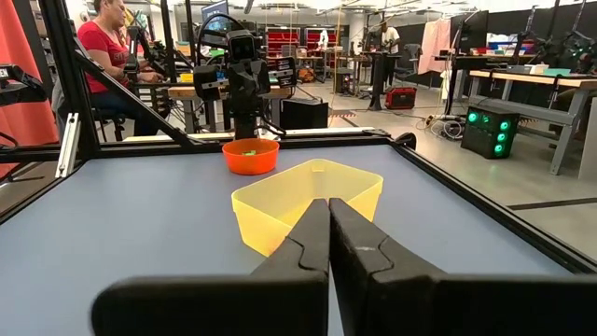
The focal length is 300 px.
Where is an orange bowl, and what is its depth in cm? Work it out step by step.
Pixel: (262, 157)
Edge pixels: (225, 156), (276, 156)
Size in the image = 276 − 225 = 51 px
True size ≈ 10.2 cm
Distance from the camera = focal length × true size ÷ size in the image = 300 × 10.2 ÷ 51 = 60.0 cm
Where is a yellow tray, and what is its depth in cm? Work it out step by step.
Pixel: (270, 203)
Edge pixels: (239, 225), (381, 176)
Size in the image = √((381 − 239)² + (225 − 176)²) = 150 px
True size ≈ 20.8 cm
Distance from the camera = focal length × true size ÷ size in the image = 300 × 20.8 ÷ 150 = 41.6 cm
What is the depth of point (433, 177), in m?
0.589
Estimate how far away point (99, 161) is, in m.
0.678
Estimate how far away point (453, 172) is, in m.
2.842
